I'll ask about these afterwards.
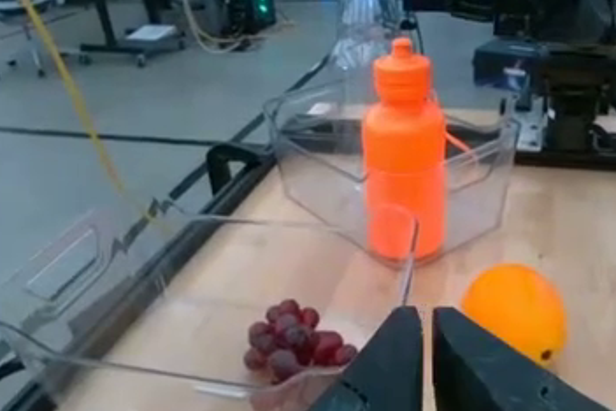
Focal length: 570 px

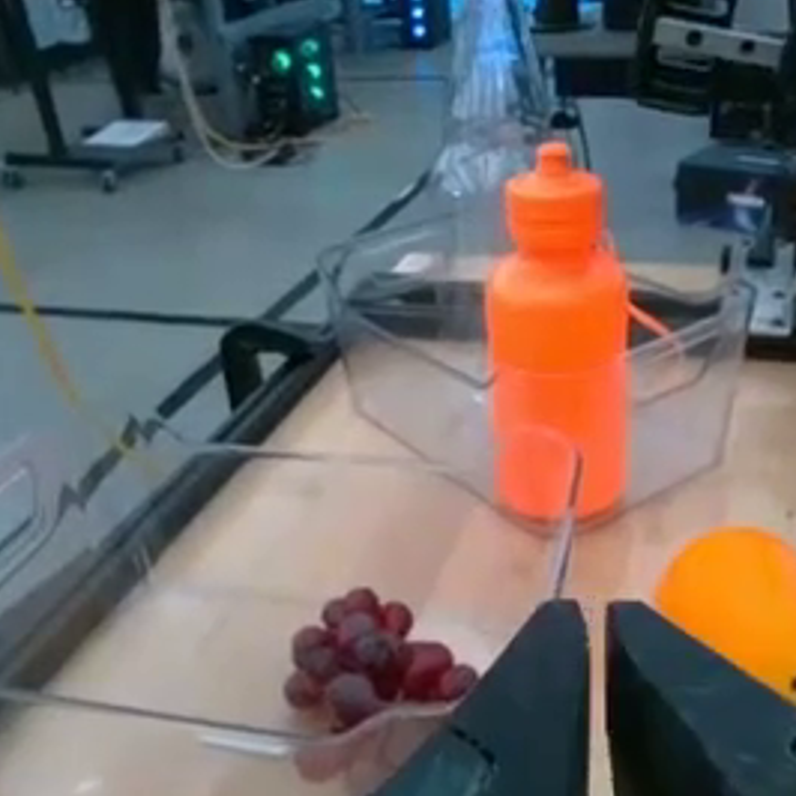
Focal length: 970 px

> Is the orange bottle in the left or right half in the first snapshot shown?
right
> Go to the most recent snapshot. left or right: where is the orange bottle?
right
